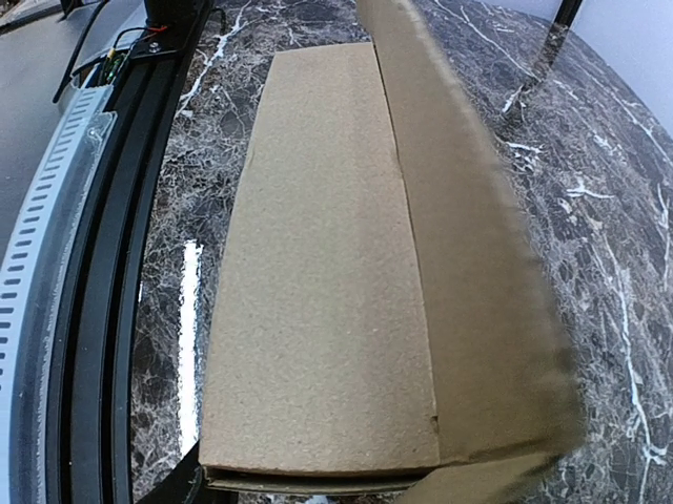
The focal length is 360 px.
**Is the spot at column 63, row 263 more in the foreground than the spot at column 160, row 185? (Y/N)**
Y

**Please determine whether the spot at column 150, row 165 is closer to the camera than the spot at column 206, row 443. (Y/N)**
N

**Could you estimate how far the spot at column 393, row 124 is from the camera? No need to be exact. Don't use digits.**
twelve centimetres

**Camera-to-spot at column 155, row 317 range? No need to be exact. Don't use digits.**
nineteen centimetres

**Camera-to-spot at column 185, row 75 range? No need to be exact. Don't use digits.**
thirty-two centimetres

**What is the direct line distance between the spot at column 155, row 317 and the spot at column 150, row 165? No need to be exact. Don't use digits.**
thirteen centimetres

